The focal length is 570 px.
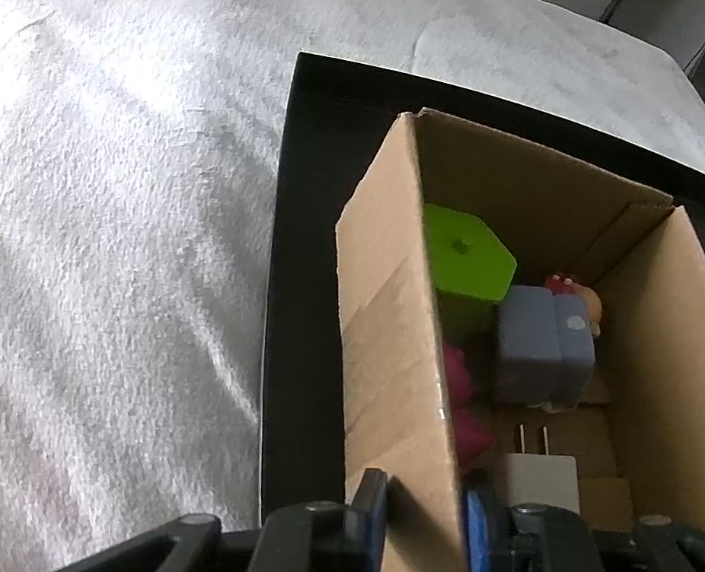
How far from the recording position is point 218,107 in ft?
1.125

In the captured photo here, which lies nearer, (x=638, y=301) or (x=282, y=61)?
(x=638, y=301)

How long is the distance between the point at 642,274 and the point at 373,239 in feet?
0.497

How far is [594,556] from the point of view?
0.073 m

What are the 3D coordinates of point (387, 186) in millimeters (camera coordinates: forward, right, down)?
(201, 12, -36)

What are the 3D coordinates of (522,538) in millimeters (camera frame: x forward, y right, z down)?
(90, 30, 45)

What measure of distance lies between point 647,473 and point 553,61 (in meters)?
0.457

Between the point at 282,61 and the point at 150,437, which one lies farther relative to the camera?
the point at 282,61

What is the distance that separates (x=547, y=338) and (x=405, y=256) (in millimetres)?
90

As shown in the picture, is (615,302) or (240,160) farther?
(240,160)

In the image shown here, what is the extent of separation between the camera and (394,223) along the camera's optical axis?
0.616ft

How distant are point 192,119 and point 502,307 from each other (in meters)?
0.219

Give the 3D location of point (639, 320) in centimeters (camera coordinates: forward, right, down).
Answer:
(26.0, 14.4, 1.5)

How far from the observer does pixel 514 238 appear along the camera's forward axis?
270 millimetres

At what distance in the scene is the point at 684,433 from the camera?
218mm

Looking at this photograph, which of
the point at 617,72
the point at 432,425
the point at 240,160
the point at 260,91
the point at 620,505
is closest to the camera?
the point at 432,425

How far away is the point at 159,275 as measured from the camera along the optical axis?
0.836 feet

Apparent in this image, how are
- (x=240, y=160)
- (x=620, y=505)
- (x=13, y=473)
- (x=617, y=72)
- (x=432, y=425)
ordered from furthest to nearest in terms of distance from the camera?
1. (x=617, y=72)
2. (x=240, y=160)
3. (x=620, y=505)
4. (x=13, y=473)
5. (x=432, y=425)

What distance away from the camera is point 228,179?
305 millimetres

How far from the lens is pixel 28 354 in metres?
0.217

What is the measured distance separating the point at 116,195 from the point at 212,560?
0.778ft

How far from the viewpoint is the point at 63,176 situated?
0.280 metres

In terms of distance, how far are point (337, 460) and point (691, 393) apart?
0.161 metres
